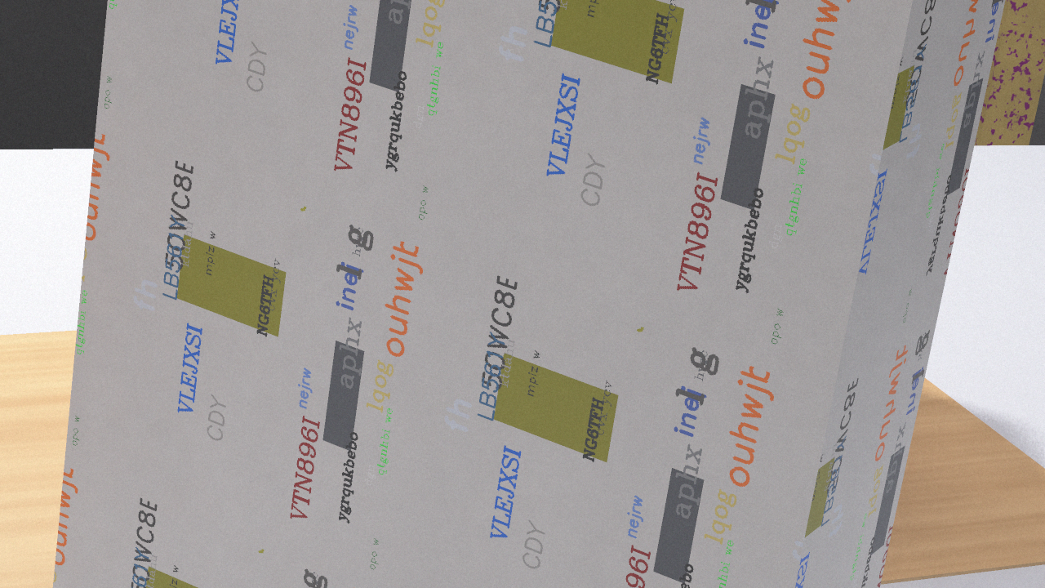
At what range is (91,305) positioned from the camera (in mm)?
685

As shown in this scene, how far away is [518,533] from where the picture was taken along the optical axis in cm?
64.0

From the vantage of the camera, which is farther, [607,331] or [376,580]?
[376,580]

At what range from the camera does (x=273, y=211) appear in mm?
651

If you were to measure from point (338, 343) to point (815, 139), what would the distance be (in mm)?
129

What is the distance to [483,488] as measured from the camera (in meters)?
0.64

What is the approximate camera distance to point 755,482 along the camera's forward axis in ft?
1.99

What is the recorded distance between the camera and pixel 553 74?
0.60 meters

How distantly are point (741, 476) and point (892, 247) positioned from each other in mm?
57

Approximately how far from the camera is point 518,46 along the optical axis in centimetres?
60.7

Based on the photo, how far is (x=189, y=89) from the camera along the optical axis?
654 mm

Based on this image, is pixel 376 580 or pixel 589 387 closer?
pixel 589 387

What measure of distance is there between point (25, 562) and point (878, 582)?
0.859 feet

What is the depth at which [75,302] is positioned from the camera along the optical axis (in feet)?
3.20

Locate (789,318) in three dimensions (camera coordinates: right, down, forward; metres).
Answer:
(0.054, 0.005, 0.592)

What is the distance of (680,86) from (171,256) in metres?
0.14

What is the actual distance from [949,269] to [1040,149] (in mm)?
174

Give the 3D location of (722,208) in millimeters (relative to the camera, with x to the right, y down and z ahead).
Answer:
(40, -17, 593)

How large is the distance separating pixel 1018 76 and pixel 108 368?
6.793 ft

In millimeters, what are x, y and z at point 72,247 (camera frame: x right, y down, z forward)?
(-156, -16, 1020)
